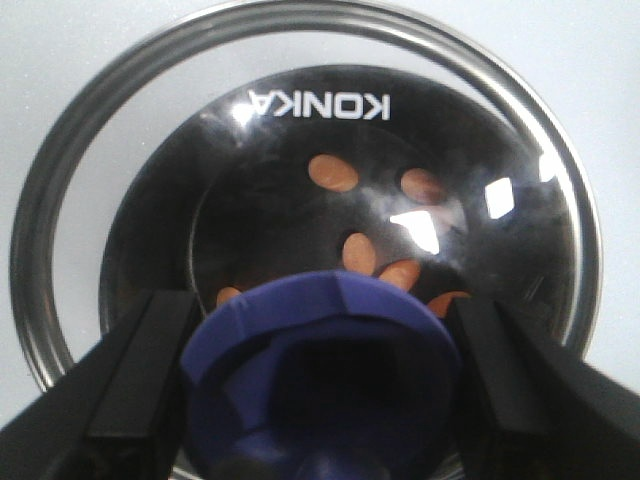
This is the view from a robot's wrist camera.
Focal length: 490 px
A string stretched from the point at 34,453 to the point at 404,294 would measure 2.4 in.
The depth of the point at 404,294 is 3.6 in.
The point at 619,131 sits deeper in the scene than the point at 34,453, by 7.7 in.
The photo places the point at 594,400 at a depth of 2.9 in.
